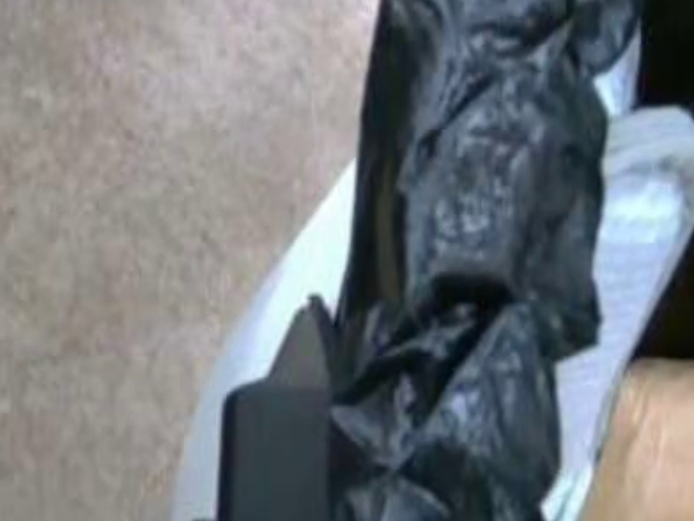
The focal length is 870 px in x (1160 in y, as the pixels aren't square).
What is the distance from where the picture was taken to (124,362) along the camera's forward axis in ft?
1.655

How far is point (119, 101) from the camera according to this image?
59.3cm

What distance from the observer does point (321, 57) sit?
70.5cm

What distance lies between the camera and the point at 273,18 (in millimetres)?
700

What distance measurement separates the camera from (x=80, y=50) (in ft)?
1.969

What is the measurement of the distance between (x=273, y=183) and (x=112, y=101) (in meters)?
0.120

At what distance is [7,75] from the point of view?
0.563m

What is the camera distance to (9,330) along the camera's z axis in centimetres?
48.1

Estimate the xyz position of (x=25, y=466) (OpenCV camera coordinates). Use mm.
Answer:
(-175, 84, 450)

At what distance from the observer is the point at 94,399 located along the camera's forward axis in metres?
0.485

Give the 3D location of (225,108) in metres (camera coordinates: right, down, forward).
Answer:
(-0.090, -0.082, 0.633)

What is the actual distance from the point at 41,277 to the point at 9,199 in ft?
0.151

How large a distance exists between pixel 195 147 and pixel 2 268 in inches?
6.22

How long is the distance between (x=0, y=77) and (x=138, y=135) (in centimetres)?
9.4

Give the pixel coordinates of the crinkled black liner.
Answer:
(462, 318)
